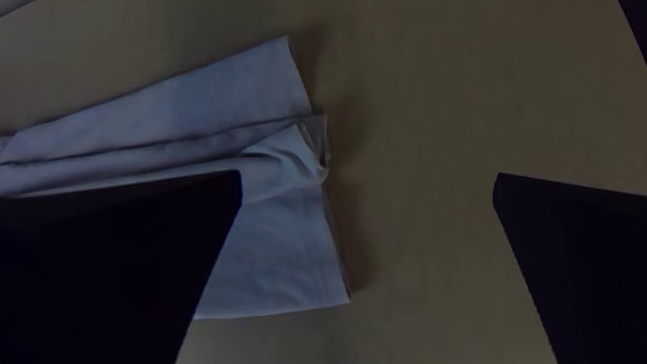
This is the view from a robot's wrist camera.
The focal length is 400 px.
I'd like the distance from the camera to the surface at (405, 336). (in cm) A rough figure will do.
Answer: 28cm
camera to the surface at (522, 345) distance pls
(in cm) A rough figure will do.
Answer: 26cm
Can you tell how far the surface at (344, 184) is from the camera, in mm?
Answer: 297mm
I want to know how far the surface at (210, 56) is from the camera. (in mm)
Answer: 325mm
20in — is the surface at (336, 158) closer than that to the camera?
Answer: yes
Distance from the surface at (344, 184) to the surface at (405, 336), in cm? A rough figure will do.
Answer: 12cm
